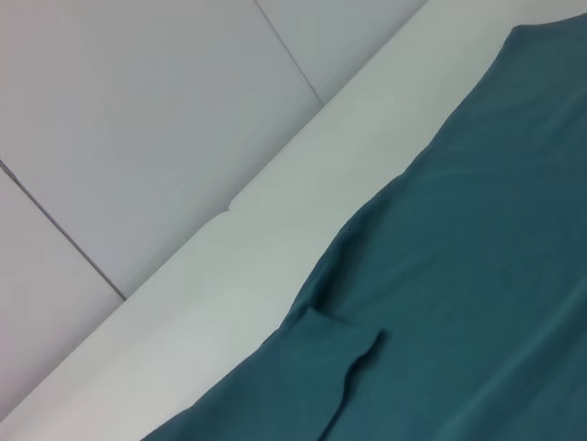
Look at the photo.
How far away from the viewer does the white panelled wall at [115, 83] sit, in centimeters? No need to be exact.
88 centimeters
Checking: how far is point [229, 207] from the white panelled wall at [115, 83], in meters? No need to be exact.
0.20 meters
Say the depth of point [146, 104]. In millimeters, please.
899 millimeters
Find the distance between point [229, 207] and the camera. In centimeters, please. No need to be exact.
92 centimeters
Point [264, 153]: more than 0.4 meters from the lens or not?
Yep
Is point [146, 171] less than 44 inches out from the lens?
Yep
